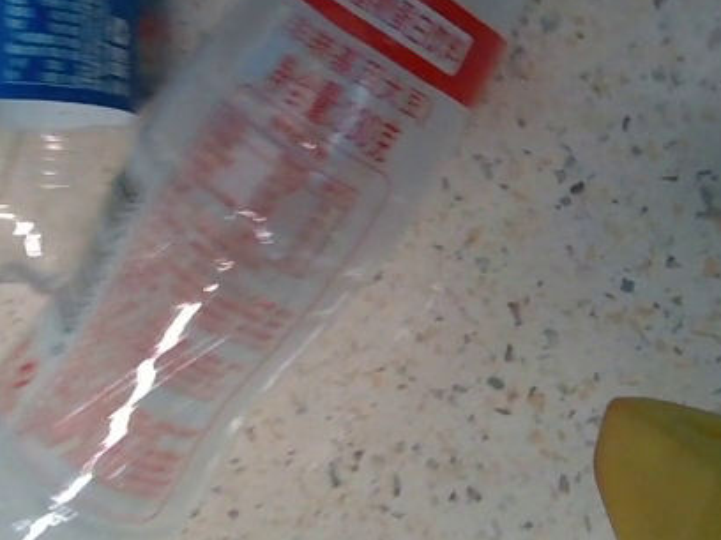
Q1. To grab the blue-labelled bottle at (18, 52) from the side while staying clear of the red-printed bottle at (269, 191), approach from its left or right side, camera's view?
A1. Left.

Q2. Sweeping your eyes left to right across the picture, which one do you see second, the blue-labelled bottle at (18, 52) or the red-printed bottle at (269, 191)?
A2. The red-printed bottle.

